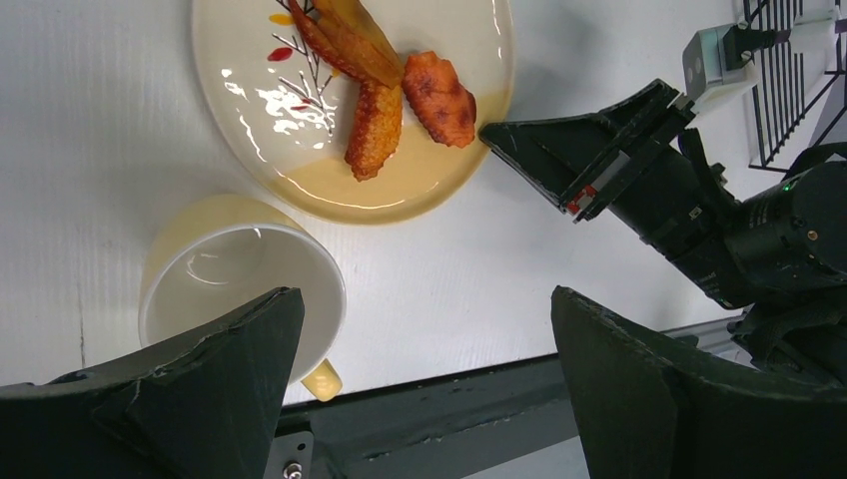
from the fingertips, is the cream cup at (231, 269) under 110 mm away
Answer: no
